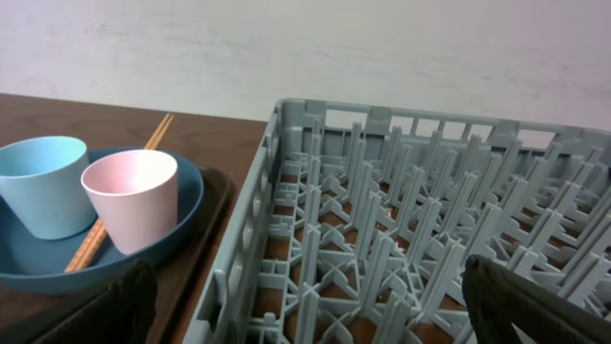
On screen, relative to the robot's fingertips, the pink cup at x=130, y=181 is higher.
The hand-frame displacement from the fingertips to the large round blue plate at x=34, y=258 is 25.1 cm left, 12.2 cm down and 15.3 cm forward.
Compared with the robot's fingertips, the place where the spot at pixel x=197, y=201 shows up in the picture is higher.
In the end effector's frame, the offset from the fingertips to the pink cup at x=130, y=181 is 17.1 cm left, 6.4 cm down and 19.9 cm forward.
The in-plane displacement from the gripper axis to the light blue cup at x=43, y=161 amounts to 25.8 cm left and 4.7 cm down.
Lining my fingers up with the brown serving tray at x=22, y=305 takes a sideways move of 22.9 cm left.
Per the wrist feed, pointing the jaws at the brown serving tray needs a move down.
